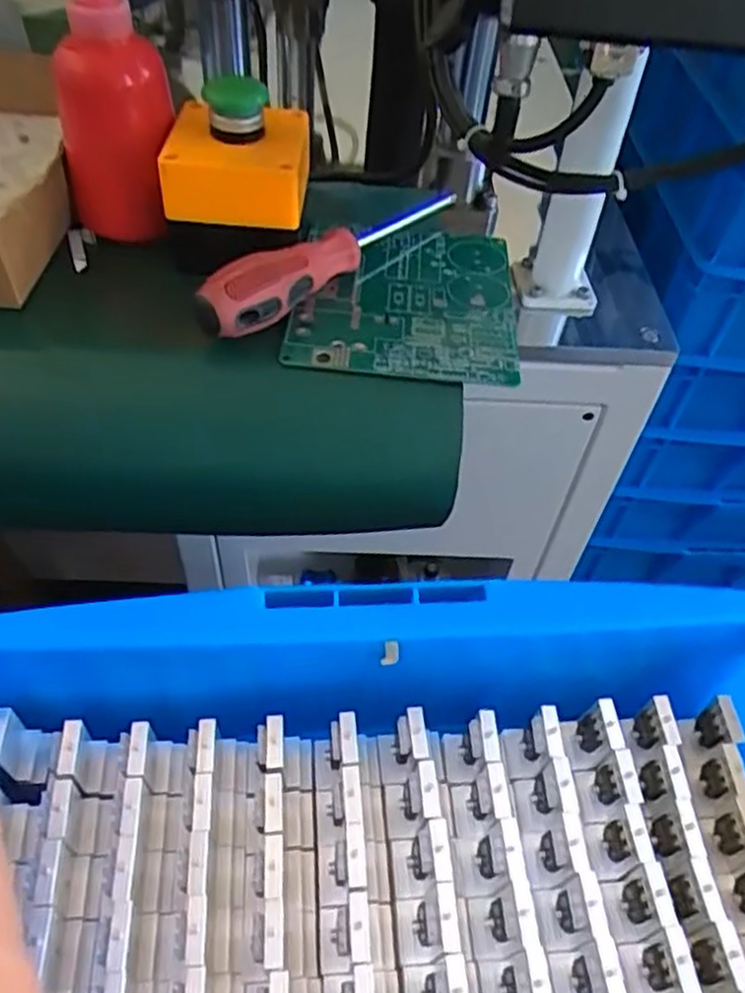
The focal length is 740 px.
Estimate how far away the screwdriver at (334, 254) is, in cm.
41.0
